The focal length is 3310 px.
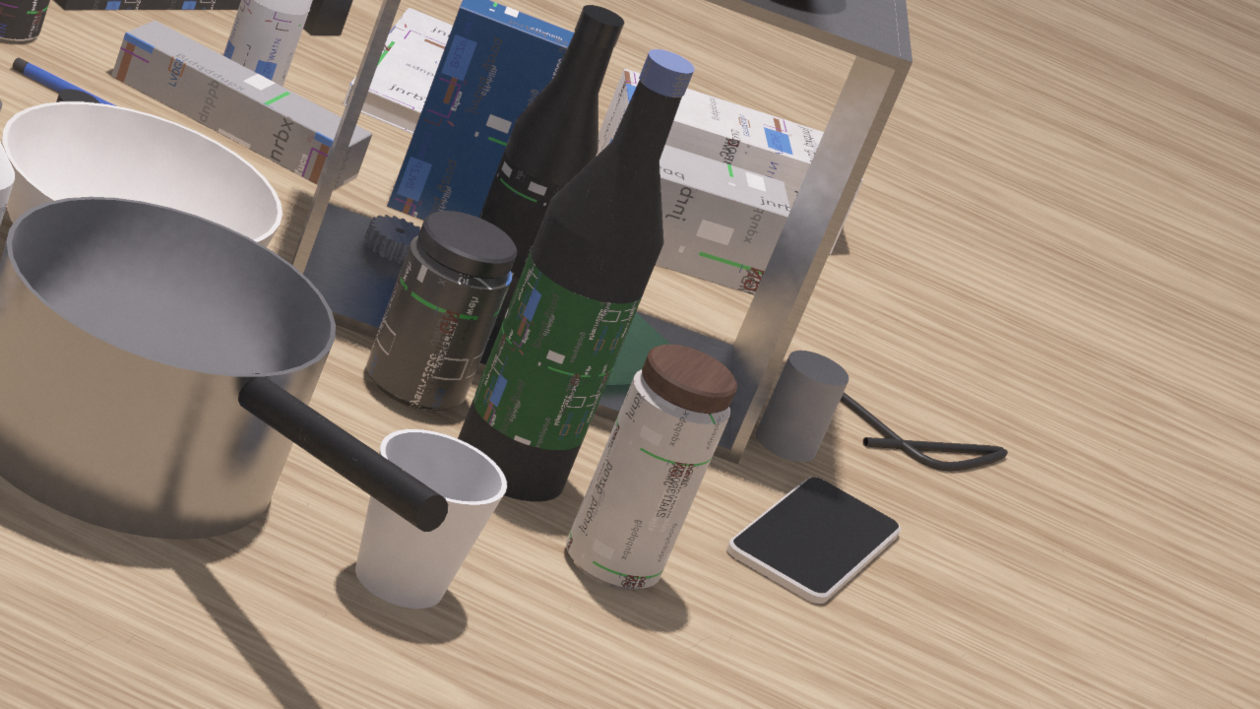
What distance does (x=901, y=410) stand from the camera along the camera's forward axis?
2439 mm

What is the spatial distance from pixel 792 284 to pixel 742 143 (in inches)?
14.62

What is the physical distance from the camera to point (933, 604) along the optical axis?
2191 millimetres

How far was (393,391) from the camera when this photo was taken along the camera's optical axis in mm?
2161

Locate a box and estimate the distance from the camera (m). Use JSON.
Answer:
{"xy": [235, 101], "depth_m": 2.419}

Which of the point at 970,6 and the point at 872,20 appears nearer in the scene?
the point at 872,20

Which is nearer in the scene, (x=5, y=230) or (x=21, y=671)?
(x=21, y=671)

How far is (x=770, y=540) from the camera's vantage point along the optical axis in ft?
7.116

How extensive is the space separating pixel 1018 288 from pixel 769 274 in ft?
1.414

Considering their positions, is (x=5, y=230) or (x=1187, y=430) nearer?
(x=5, y=230)

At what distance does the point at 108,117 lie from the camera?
2220 mm

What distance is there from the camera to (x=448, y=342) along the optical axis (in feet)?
7.029

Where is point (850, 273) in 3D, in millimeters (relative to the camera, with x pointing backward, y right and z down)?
(-2630, 176, -65)

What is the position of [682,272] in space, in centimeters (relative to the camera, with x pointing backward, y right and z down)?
(-251.1, 4.0, -6.2)

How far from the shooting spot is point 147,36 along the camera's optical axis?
2.442 meters

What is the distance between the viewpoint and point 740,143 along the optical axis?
259.6 cm

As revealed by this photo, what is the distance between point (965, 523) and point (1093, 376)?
1.157ft

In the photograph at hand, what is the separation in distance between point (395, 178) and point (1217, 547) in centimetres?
66.7
